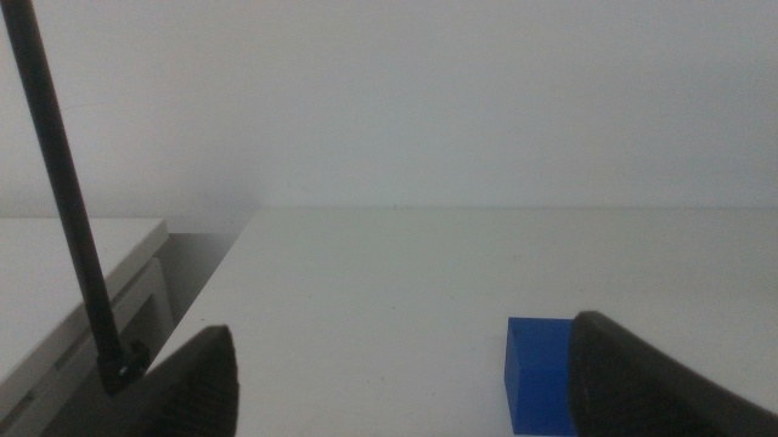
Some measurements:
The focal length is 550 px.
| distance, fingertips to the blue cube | 234 millimetres. |
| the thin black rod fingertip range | 402 millimetres. |
